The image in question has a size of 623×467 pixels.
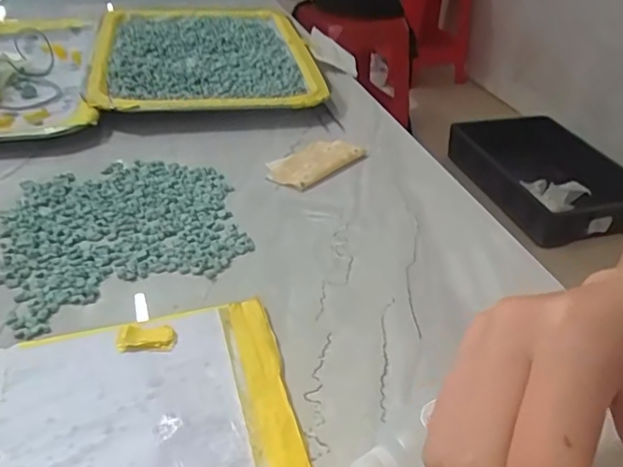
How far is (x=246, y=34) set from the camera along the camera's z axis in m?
0.632

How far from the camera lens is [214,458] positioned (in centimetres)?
21.3

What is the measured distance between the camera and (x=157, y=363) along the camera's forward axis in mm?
249

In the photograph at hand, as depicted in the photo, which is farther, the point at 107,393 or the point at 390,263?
the point at 390,263

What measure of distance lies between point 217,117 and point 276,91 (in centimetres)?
6.6

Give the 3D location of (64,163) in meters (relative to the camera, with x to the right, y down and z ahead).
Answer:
(-0.166, -0.047, 0.397)

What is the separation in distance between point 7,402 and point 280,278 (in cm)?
13.2

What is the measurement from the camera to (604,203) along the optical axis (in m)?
1.859

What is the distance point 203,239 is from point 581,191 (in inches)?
73.43

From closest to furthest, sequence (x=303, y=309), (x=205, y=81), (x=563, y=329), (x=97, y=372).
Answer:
(x=563, y=329) → (x=97, y=372) → (x=303, y=309) → (x=205, y=81)

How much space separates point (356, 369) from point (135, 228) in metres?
0.157

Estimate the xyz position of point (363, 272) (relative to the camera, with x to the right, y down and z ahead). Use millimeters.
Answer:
(29, 21, 313)

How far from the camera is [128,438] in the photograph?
0.718 feet

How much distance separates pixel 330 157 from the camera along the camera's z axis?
0.410 metres

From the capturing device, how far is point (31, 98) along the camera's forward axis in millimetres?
484

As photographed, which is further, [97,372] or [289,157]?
[289,157]

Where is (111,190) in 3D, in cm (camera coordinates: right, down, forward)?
(-12.4, -2.7, 36.5)

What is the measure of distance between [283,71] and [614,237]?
62.56 inches

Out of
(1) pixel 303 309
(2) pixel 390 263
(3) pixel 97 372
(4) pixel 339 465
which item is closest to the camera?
(4) pixel 339 465

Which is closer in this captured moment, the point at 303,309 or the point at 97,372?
the point at 97,372

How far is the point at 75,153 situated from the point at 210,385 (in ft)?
0.789

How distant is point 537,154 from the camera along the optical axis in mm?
2082

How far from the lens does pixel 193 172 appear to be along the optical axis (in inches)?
15.24
